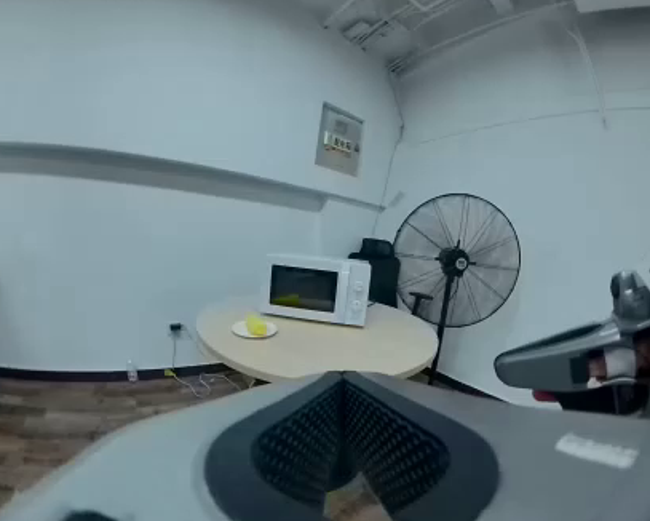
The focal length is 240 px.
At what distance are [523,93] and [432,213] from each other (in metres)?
1.319

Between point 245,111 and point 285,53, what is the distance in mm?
645

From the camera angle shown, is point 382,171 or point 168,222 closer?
point 168,222

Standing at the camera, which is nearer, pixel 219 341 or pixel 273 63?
pixel 219 341

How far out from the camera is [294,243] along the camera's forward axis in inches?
77.28

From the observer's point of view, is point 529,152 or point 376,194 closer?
point 529,152

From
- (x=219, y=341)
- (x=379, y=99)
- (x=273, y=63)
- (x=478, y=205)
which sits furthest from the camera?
(x=379, y=99)

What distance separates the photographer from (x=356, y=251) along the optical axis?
7.179ft

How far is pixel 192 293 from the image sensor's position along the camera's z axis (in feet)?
5.101

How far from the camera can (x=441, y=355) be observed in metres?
1.722

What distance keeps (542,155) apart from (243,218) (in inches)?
86.27

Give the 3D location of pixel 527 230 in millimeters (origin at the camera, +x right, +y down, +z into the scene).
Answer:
(1374, -197, 1329)

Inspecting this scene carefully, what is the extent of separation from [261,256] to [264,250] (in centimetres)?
5.5

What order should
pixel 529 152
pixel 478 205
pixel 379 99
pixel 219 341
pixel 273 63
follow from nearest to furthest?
pixel 219 341 < pixel 478 205 < pixel 529 152 < pixel 273 63 < pixel 379 99

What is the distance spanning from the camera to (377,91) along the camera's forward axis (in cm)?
207.8

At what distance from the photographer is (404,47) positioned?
184.9 centimetres

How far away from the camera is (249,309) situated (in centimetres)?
104.5

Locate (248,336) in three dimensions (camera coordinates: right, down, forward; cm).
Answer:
(-24.4, 24.2, 73.4)

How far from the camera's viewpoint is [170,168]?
1.397 meters

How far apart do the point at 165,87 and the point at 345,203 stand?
5.277 ft

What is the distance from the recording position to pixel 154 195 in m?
1.362

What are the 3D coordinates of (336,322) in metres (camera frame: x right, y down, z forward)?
(0.043, 0.242, 0.929)

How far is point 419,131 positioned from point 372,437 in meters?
2.541
